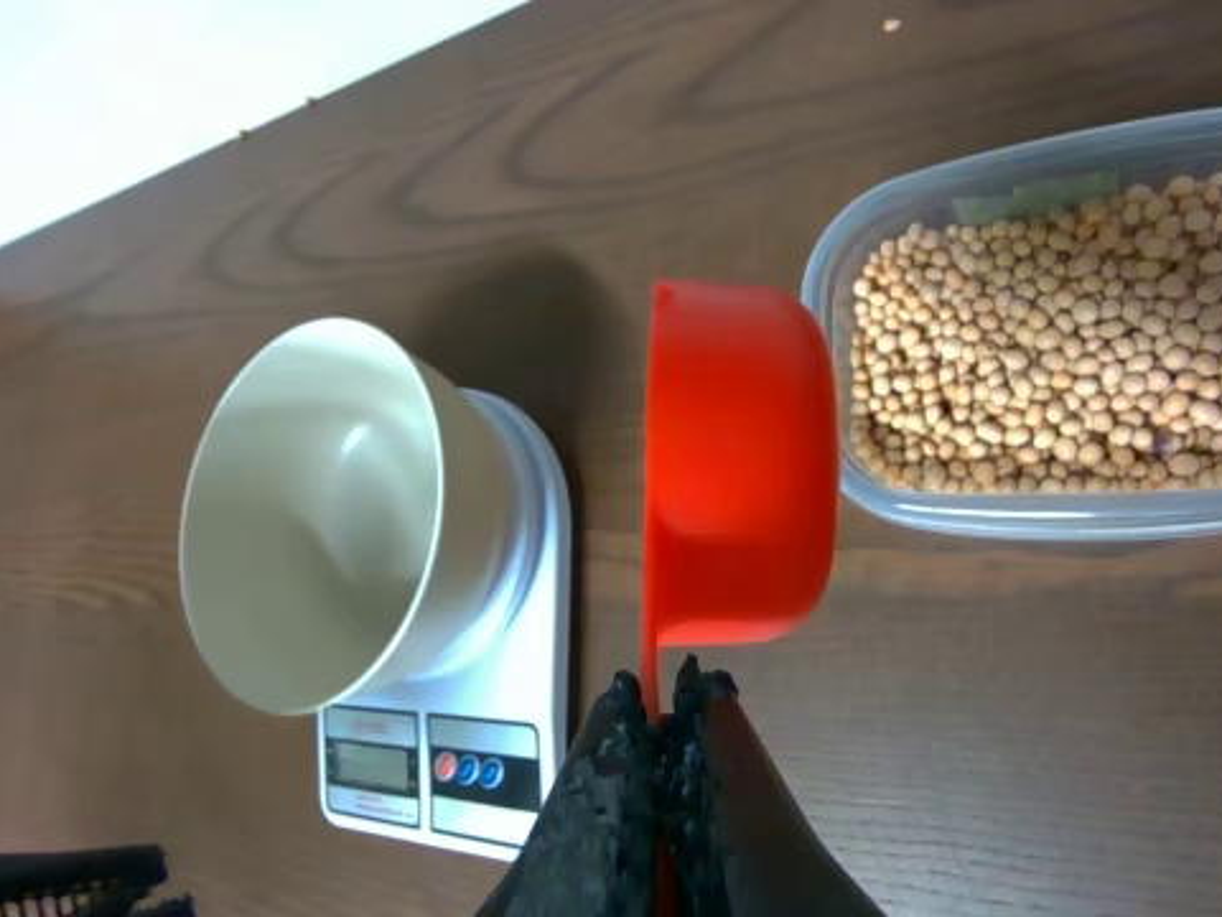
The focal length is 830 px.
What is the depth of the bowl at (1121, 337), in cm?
24.3
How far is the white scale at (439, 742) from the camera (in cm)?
40.7
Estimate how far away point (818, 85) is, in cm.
37.5
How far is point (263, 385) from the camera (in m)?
0.389
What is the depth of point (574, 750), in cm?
8.4
